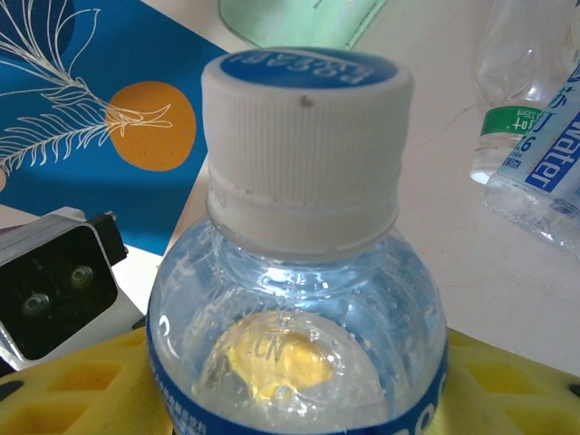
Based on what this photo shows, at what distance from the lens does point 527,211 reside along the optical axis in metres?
0.187

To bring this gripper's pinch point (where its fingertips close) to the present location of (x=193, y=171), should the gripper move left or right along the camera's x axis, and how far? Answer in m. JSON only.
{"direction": "left", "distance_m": 0.186}

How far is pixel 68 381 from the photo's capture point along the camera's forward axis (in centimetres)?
7.2

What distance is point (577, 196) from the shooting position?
0.172 meters

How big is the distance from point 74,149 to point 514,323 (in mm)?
669

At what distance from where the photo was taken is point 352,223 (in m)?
0.071

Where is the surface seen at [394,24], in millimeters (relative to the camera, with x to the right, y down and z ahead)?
(152, -276, 504)

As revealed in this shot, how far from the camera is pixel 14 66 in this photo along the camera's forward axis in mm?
560

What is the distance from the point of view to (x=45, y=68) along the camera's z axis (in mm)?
575

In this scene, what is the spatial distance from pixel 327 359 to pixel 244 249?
2.7 cm

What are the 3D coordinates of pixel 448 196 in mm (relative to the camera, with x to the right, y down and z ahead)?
(138, -19, 307)

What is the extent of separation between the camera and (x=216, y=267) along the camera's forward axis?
7.9 cm

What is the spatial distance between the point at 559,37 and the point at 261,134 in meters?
0.253

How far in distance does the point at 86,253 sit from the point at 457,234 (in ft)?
0.851

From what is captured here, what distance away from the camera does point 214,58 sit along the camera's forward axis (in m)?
0.669

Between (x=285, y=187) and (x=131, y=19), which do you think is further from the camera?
(x=131, y=19)

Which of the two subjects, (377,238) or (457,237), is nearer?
(377,238)

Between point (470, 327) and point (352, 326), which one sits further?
point (470, 327)

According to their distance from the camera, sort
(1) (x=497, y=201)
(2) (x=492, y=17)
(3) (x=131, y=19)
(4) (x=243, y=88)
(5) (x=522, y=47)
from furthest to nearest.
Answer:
(3) (x=131, y=19) → (2) (x=492, y=17) → (5) (x=522, y=47) → (1) (x=497, y=201) → (4) (x=243, y=88)

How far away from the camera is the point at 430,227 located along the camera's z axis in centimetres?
31.2

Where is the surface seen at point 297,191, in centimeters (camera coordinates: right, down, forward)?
(0.2, -0.5, 6.6)

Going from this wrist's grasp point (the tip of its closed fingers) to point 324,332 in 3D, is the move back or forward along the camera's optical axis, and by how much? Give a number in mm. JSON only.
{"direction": "back", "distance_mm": 23}

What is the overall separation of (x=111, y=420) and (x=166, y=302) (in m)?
0.024

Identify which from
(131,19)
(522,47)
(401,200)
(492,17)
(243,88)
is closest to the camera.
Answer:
(243,88)

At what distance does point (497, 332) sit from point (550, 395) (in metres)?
0.195

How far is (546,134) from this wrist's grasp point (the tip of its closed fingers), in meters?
0.186

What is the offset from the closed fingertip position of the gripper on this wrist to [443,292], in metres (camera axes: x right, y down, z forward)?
(0.120, 0.025, 0.182)
